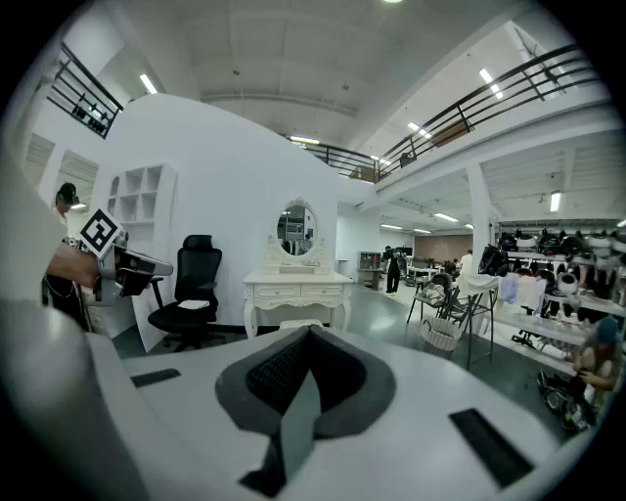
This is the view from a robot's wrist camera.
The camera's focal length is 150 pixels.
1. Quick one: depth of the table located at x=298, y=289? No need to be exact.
About 126 cm from the camera.
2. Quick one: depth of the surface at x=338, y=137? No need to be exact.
About 457 cm from the camera.
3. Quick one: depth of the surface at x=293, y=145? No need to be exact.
About 155 cm from the camera.
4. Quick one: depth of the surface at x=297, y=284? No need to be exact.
About 125 cm from the camera.
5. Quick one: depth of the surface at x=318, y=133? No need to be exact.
About 452 cm from the camera.
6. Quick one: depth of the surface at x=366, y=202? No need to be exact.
About 402 cm from the camera.
